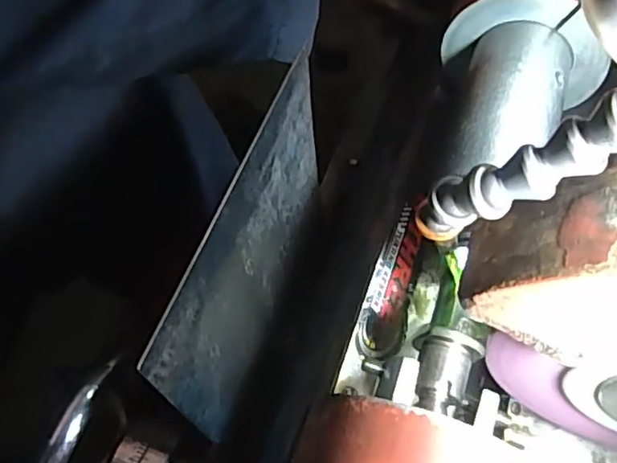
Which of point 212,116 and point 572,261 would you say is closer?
point 572,261

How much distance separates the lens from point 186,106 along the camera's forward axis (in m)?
0.404

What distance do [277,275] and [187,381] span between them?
10.6cm

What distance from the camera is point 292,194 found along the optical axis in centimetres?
34.0

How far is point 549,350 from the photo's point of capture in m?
0.196

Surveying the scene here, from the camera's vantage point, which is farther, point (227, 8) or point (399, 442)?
point (227, 8)

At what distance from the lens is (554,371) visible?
240 mm

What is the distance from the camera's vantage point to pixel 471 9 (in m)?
0.294

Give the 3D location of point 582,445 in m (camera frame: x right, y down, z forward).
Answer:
(0.141, 0.111, 0.309)

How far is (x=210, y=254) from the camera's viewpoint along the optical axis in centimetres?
24.4

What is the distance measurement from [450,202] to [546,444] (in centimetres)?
19.4

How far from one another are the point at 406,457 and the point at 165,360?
10.3 centimetres

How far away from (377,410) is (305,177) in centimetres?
19.4

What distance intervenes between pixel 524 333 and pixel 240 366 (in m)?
0.182

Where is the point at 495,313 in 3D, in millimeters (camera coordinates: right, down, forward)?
(59, 26, 189)

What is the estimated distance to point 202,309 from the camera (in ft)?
0.839

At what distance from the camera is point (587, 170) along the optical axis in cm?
15.3

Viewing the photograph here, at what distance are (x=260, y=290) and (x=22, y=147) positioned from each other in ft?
0.493

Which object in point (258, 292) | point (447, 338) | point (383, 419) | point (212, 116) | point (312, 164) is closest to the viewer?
point (383, 419)

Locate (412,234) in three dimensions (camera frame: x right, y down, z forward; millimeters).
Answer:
(52, 1, 297)

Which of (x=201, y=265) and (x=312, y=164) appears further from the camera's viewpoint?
(x=312, y=164)

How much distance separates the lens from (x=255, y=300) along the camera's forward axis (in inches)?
12.93

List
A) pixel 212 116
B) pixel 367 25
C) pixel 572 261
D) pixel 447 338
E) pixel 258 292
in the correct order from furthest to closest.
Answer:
1. pixel 367 25
2. pixel 212 116
3. pixel 258 292
4. pixel 447 338
5. pixel 572 261
